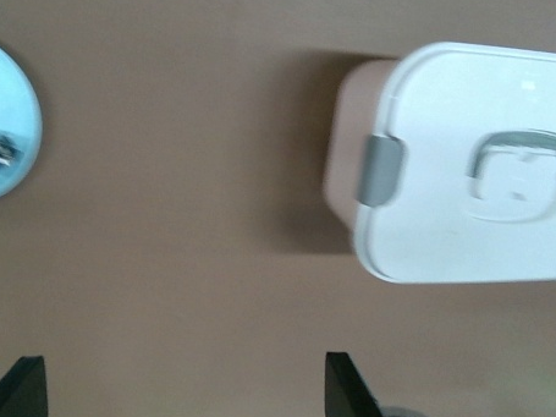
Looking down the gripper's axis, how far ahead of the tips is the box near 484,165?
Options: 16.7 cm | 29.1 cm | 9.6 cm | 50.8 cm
29.1 cm
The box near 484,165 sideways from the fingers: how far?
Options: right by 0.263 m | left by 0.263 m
right by 0.263 m
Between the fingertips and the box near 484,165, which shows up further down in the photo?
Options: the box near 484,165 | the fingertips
the fingertips
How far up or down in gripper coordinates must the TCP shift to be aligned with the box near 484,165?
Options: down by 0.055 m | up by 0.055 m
up by 0.055 m
